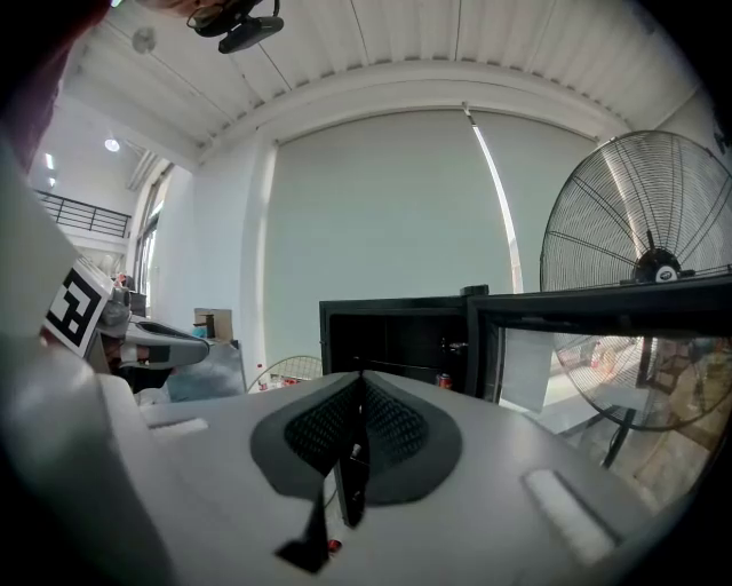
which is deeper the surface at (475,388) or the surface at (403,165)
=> surface at (403,165)
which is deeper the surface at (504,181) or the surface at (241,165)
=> surface at (241,165)
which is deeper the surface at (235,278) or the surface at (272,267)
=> surface at (272,267)
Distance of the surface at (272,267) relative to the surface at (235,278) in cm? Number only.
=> 29.8
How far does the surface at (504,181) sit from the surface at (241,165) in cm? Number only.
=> 210.3
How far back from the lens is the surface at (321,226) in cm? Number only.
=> 117.1
